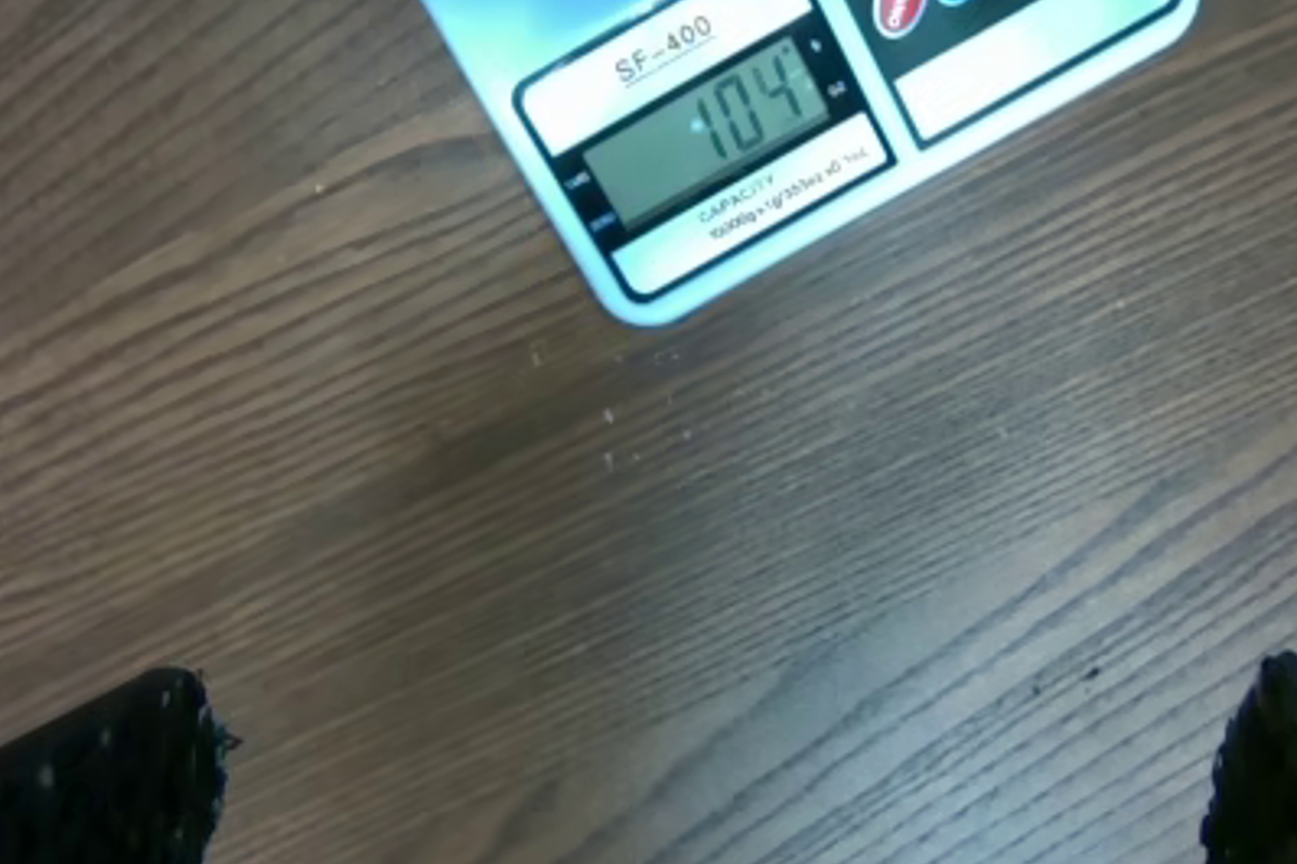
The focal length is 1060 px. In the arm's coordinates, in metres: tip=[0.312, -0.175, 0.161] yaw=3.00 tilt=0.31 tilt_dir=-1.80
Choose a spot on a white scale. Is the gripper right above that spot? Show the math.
White scale: at (829, 79)
Where the gripper would land: (716, 394)
Error right in the image ~ 0.025 m
Error up in the image ~ 0.074 m
Image right, in the arm's axes = (cos(yaw), sin(yaw)) = (cos(3.00), sin(3.00)) = (-0.990, 0.141)
Image up, in the arm's axes = (-sin(yaw), cos(yaw)) = (-0.141, -0.990)
Move = error right * image right + error up * image up = 0.025 * (-0.990, 0.141) + 0.074 * (-0.141, -0.990) = (-0.035, -0.070) m
New position = tip + move = (0.312, -0.175) + (-0.035, -0.070) = (0.277, -0.245) m
Distance to move = sqrt((-0.035)**2 + (-0.070)**2) = 0.078 m
Lined up (within 0.02 m)? 0.078 >= 0.02, so no
